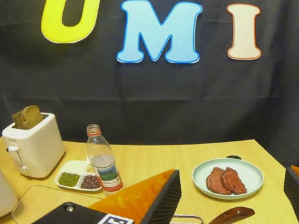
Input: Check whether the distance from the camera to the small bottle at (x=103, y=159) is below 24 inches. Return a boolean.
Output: true
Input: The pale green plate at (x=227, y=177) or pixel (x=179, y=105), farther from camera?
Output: Pixel (x=179, y=105) is the more distant one.
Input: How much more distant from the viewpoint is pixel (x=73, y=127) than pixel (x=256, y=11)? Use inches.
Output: Around 7.6 inches, I think.
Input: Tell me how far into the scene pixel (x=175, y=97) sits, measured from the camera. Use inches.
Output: 32.1 inches from the camera.
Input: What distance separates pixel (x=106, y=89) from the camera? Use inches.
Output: Around 32.9 inches.
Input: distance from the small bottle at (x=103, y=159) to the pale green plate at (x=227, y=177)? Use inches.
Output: ~12.3 inches
